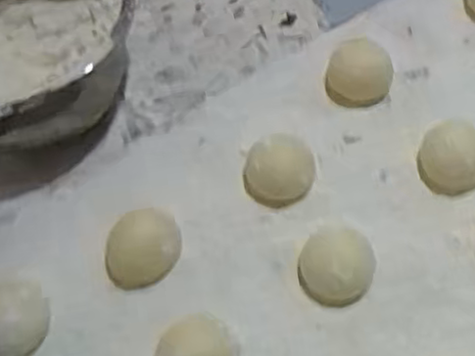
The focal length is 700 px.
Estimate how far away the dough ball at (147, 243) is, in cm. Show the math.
Edges: (142, 208), (142, 288)
Physical size ~ 5.6 cm
Size in pixels = 288 - 208 = 80 px
Distance = focal length * physical size / size in pixels = 700 * 5.6 / 80 = 49.0 cm
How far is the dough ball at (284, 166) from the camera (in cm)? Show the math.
Edges: (278, 133), (278, 207)
Physical size ~ 5.4 cm
Size in pixels = 207 - 133 = 74 px
Distance = focal length * physical size / size in pixels = 700 * 5.4 / 74 = 51.1 cm
